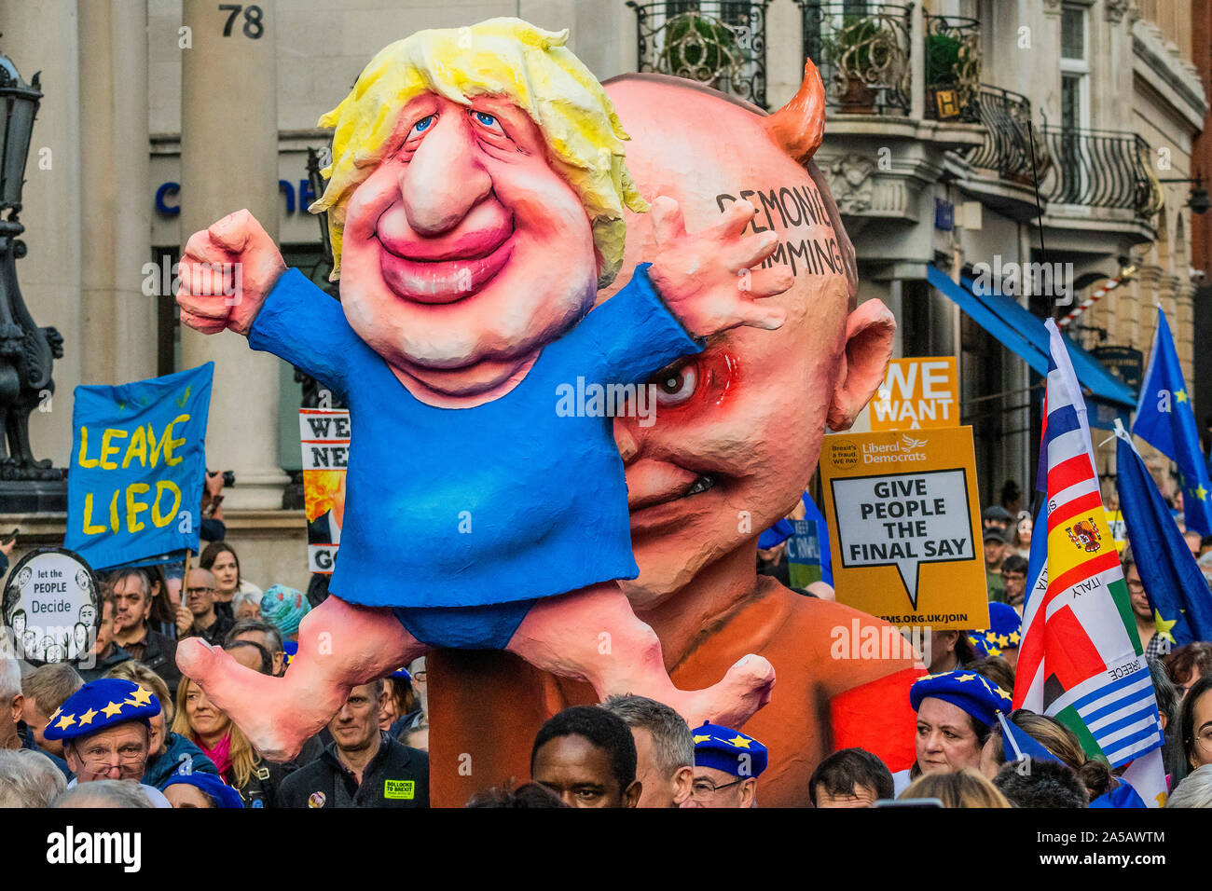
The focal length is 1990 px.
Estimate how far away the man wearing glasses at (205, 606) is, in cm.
929.7
